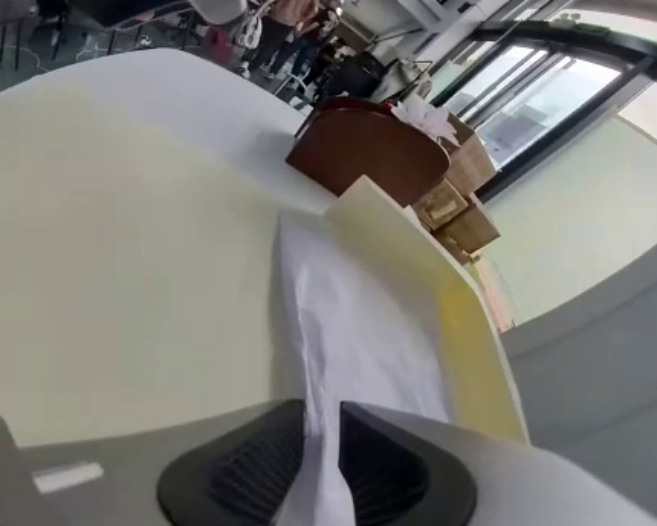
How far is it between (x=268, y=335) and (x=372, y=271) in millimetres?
125

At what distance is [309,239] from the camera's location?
18.3 centimetres

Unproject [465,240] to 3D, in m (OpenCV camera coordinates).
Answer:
(0.612, -0.107, 0.960)

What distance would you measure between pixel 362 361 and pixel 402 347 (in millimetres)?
57

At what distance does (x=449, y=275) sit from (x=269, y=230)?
18.7 cm

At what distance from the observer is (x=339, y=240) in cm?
20.6

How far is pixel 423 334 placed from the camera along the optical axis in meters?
0.22

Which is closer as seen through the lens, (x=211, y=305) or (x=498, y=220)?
(x=211, y=305)

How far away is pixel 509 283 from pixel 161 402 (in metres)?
1.35

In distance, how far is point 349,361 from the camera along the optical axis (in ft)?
0.45

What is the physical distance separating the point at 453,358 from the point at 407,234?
5.64 inches

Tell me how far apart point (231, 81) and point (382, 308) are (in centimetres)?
40.6

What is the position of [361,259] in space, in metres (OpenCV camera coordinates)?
(0.030, -0.004, 0.211)

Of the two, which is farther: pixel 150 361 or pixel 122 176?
pixel 122 176

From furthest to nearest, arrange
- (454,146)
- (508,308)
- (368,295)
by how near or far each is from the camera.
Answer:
(508,308) → (454,146) → (368,295)

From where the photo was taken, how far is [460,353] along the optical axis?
21.8 centimetres

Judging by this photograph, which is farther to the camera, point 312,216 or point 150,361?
point 312,216

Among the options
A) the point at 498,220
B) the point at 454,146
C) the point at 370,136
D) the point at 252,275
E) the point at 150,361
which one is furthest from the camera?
the point at 498,220

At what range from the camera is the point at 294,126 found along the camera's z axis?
0.34m

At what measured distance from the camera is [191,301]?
0.10 m

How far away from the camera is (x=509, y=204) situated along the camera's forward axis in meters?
1.17

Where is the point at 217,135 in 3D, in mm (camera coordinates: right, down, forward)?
(-104, -125, 195)

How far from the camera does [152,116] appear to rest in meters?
0.15
